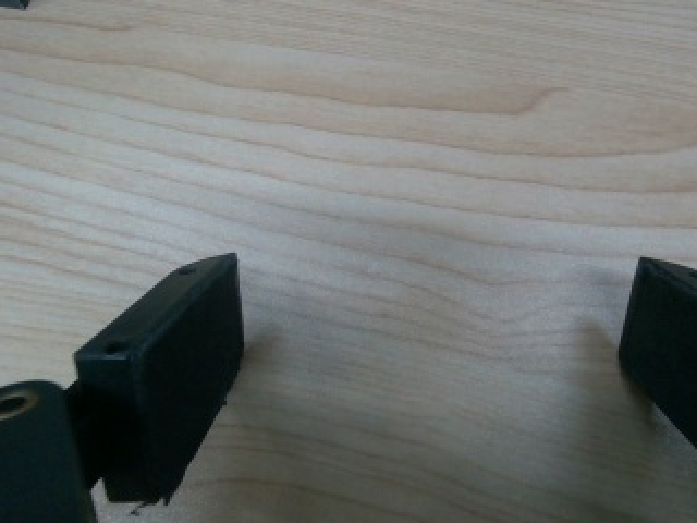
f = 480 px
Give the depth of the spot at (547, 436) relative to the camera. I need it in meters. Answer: 0.090m
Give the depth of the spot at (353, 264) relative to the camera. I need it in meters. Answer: 0.111m
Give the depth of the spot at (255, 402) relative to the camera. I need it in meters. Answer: 0.099m
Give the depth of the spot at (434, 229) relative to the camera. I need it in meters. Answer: 0.114m
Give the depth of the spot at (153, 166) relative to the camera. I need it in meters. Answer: 0.130m
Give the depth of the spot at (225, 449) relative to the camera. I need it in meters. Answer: 0.094m
